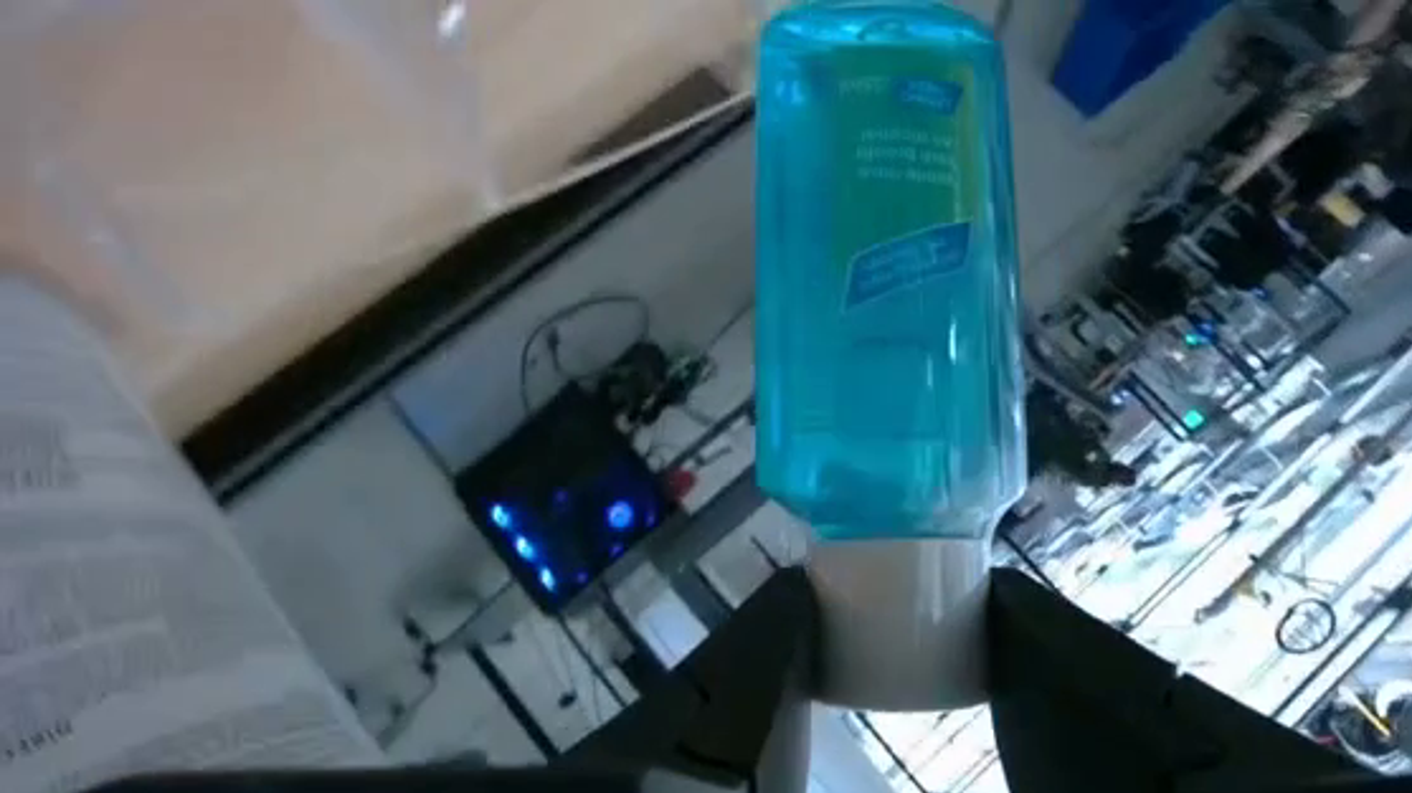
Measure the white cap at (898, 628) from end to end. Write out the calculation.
Actual span ≈ 1.9 cm
Edge pixels: (898, 540), (898, 710)
Apparent span = 710 - 540 = 170 px
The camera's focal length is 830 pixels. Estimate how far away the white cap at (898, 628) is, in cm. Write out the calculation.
Depth = focal length * actual span / apparent span = 830 * 1.9 / 170 = 9.3 cm
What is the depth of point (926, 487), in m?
0.09
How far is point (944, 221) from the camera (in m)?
0.10
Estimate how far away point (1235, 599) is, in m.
4.05
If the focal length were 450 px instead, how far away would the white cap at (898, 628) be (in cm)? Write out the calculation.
Depth = focal length * actual span / apparent span = 450 * 1.9 / 170 = 5.0 cm
